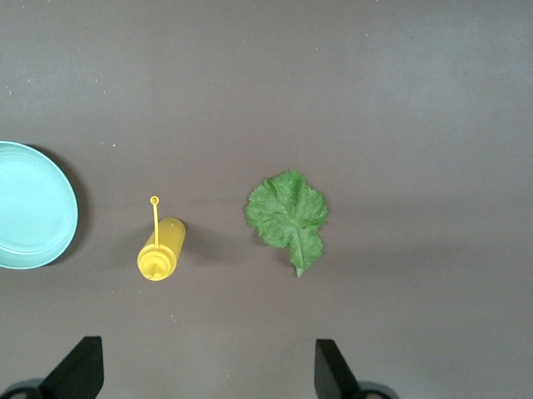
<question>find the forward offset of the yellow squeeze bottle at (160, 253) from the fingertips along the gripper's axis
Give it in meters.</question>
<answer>0.270 meters more.</answer>
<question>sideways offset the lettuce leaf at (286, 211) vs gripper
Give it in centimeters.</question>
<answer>Maybe 9.3 centimeters right.</answer>
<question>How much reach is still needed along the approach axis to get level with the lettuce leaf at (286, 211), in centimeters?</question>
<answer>That'd be 40.0 centimeters.</answer>
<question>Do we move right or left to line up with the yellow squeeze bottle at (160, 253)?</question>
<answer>I'm going with left.</answer>
